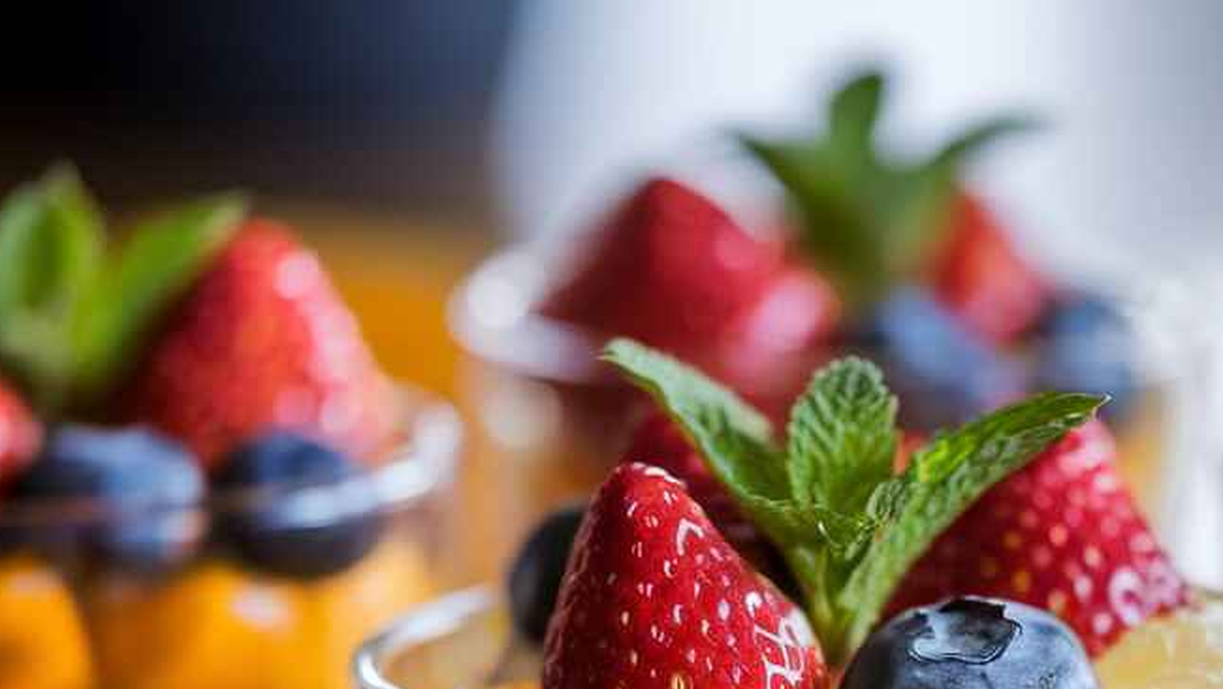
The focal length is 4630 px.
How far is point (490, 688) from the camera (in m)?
0.42
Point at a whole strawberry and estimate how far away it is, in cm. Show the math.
Position in the image: (1056, 546)
Edge pixels: (919, 558), (1159, 543)
Span in the image = sqrt((1159 - 919)^2 + (558 - 543)^2) = 240 px
Real span ≈ 2.2 cm
Depth = focal length * real span / span in the image = 4630 * 2.2 / 240 = 42.4 cm
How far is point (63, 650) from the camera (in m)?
0.47
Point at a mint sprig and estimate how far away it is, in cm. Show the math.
Position in the image: (845, 475)
Edge pixels: (606, 358), (1028, 462)
Span in the image = sqrt((1028 - 606)^2 + (462 - 358)^2) = 435 px
Real span ≈ 3.8 cm
Depth = focal length * real span / span in the image = 4630 * 3.8 / 435 = 40.4 cm
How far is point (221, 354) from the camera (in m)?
0.49
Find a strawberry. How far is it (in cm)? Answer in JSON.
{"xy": [672, 680], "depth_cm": 38.6}
